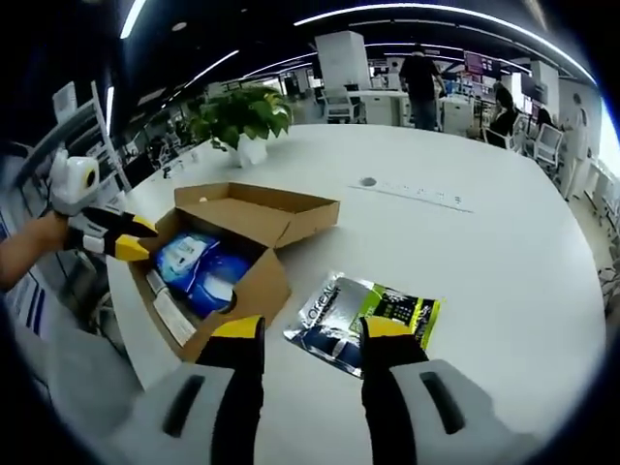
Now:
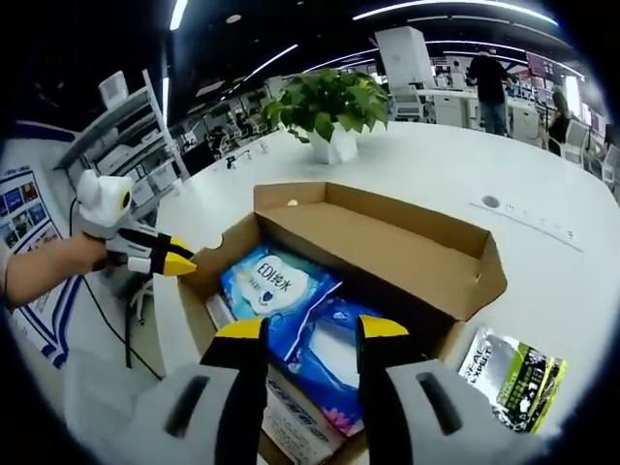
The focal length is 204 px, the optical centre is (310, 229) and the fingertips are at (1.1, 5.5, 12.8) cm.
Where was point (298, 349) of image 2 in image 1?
[193, 284]
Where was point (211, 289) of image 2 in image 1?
[149, 266]
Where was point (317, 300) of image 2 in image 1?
[204, 253]
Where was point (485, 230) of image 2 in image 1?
[334, 200]
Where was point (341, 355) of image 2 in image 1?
[217, 285]
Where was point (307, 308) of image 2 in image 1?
[200, 259]
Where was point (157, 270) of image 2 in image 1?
[110, 252]
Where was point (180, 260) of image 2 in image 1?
[131, 243]
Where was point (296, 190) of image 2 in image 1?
[206, 190]
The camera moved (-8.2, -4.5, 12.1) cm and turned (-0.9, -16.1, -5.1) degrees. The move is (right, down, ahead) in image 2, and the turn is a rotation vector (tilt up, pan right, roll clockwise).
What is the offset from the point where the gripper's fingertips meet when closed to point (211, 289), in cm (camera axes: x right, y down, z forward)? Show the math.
Same point in image 1: (149, 266)
Lens distortion: large, but it has little effect on this depth
With the camera's turn undone = (149, 266) rotated by (0.9, 16.1, 5.1) degrees = (225, 247)
Disparity in y = 247 − 289 = -42 px
Pixels from centre = 247 − 229 = 18 px
Depth = (focal length × move down − pixels from centre × move ahead) / disparity = (204 × (-4.5) − 18 × 12.1) / (-42) = (-918 − 217.8) / (-42) = -1135.8 / (-42) = 27.0 cm
Right of the camera ≈ -14.7 cm
Down from the camera ≈ 9.0 cm
From the fingertips = (right, down, depth) − fingertips = (-14.7, 9.0, 27.0) − (1.1, 5.5, 12.8) = (-15.8, 3.5, 14.2) cm
Between the fingers? no
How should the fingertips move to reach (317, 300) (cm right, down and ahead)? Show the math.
Same point in image 1: (204, 253)
Lens distortion: small
With the camera's turn undone = (204, 253) rotated by (0.9, 16.1, 5.1) degrees = (268, 241)
Disparity in y = 241 − 300 = -59 px
Pixels from centre = 241 − 229 = 12 px
Depth = (focal length × move down − pixels from centre × move ahead) / disparity = (204 × (-4.5) − 12 × 12.1) / (-59) = (-918 − 145.2) / (-59) = -1063.2 / (-59) = 18.0 cm
Right of the camera ≈ 0.6 cm
Down from the camera ≈ 6.6 cm
From the fingertips = (right, down, depth) − fingertips = (0.6, 6.6, 18.0) − (1.1, 5.5, 12.8) = (-0.5, 1.1, 5.2) cm
Between the fingers? no
